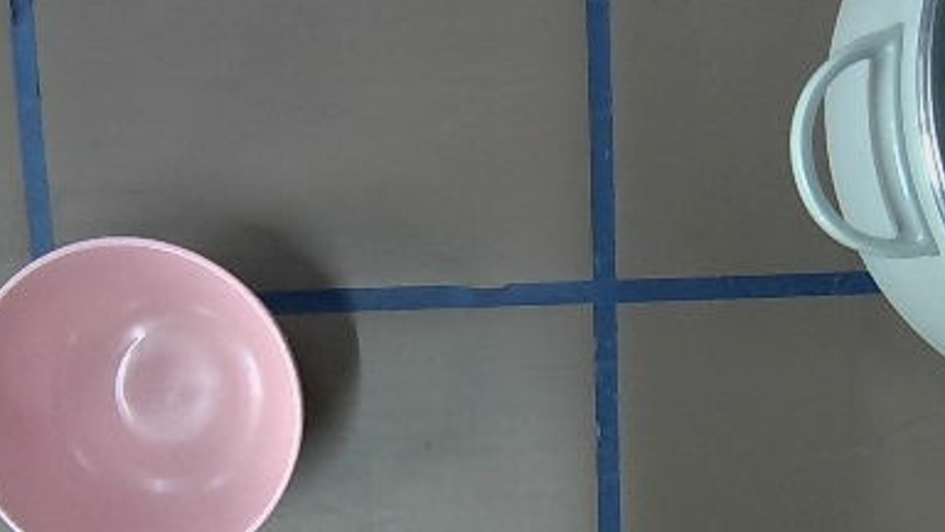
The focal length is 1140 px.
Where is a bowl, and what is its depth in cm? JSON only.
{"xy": [131, 402], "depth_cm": 48.9}
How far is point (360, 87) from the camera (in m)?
0.478
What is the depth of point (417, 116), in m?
0.479
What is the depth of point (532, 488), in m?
0.499
